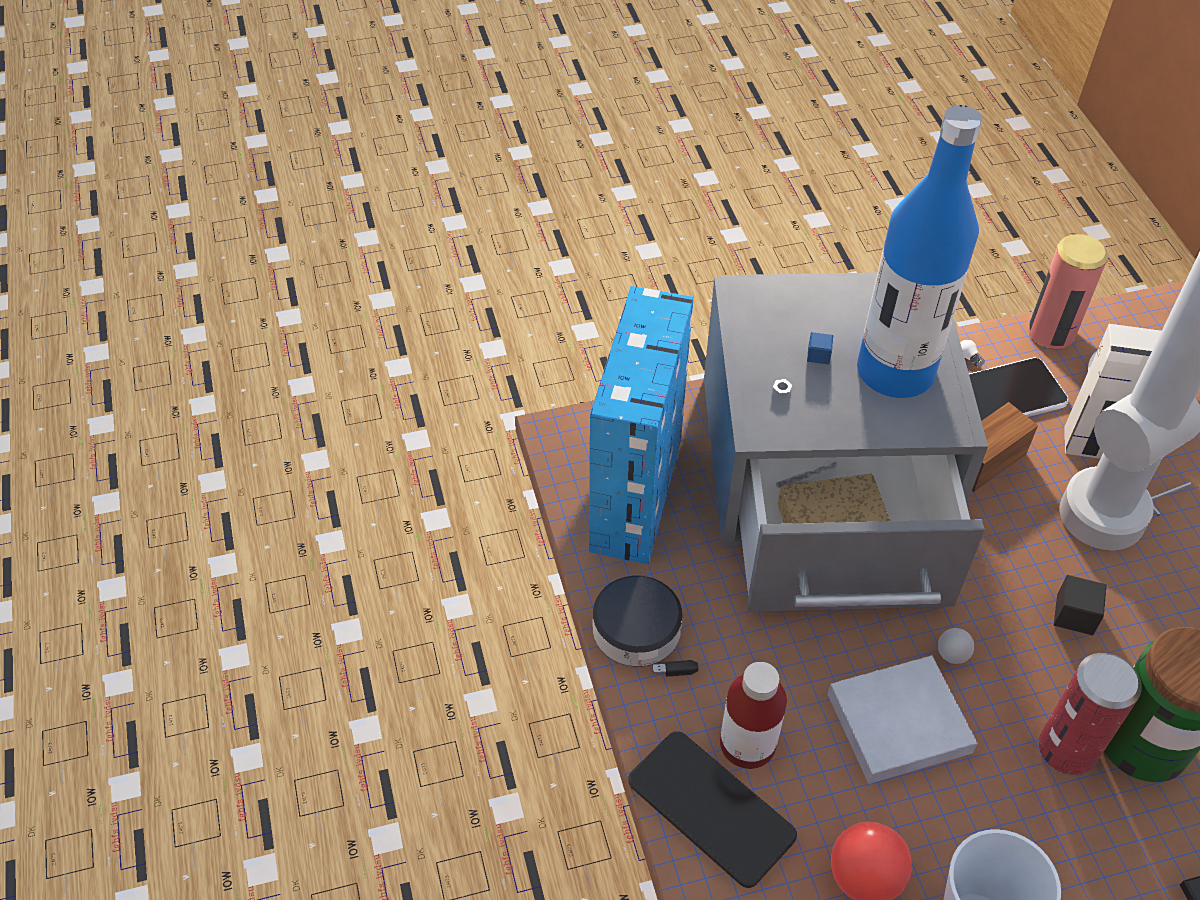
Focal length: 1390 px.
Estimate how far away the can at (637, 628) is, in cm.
134.4
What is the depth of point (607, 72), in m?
2.912
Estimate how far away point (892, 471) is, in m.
1.444
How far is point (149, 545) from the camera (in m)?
2.160
